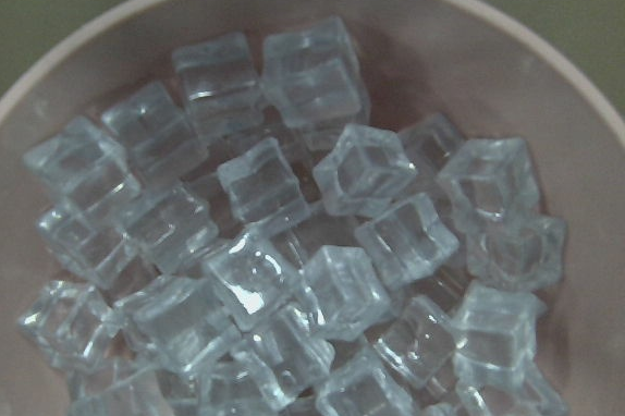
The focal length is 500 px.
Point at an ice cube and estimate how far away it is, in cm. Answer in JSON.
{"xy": [367, 168], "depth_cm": 16.1}
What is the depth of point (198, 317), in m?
0.161
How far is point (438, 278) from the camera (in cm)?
17.0
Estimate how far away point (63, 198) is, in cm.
14.9
